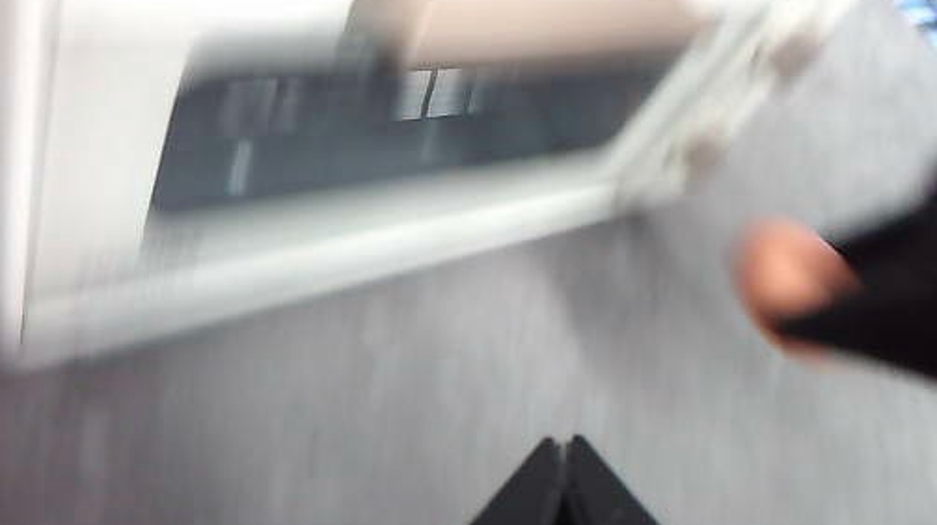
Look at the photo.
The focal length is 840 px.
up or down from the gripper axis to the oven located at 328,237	down
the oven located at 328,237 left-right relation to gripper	left
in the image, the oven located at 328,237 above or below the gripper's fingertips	above
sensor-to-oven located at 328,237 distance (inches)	14
